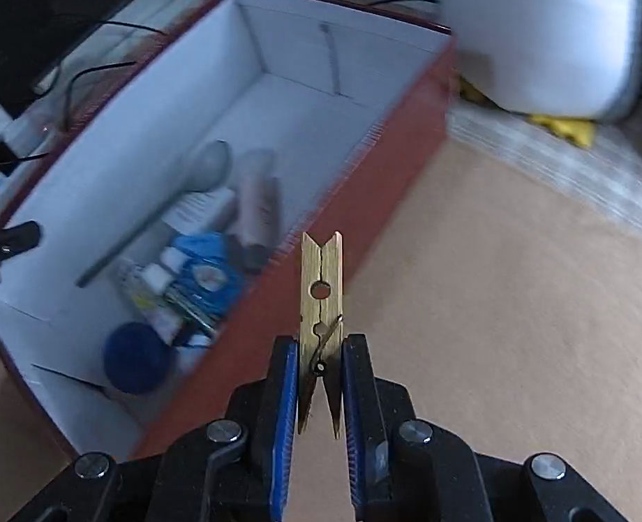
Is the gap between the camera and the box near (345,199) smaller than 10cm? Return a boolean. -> False
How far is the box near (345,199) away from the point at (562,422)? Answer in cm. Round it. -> 18cm
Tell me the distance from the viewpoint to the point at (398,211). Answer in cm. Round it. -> 29cm
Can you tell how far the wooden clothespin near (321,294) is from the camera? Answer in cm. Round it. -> 12cm
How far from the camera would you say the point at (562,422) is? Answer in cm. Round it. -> 22cm
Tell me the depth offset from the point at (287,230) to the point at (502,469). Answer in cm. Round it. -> -23cm
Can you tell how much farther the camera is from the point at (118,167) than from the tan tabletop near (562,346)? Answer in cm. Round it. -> 6cm
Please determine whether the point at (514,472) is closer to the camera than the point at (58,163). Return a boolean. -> True
